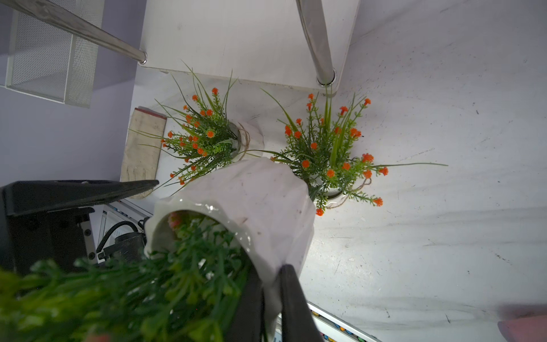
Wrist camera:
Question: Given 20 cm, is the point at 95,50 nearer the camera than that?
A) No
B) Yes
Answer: A)

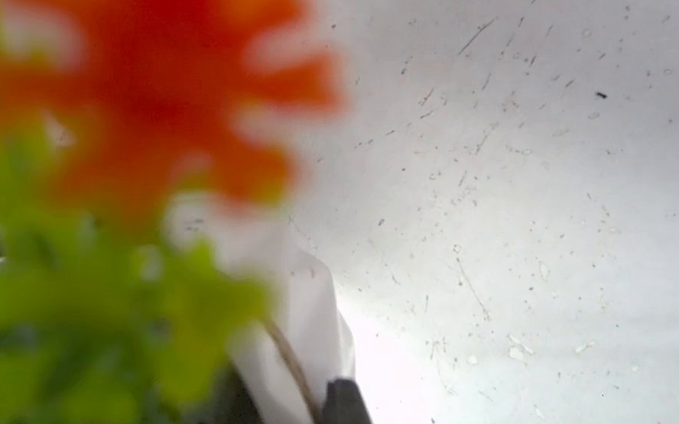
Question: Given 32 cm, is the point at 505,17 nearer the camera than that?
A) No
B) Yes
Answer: B)

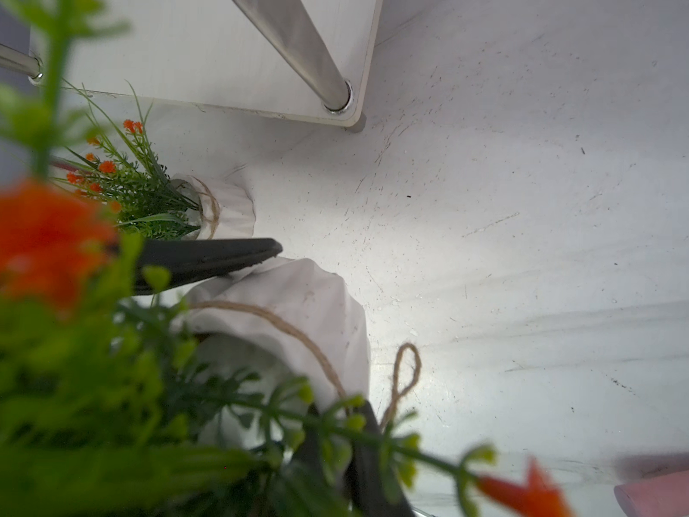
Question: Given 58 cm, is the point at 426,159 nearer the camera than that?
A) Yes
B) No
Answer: A)

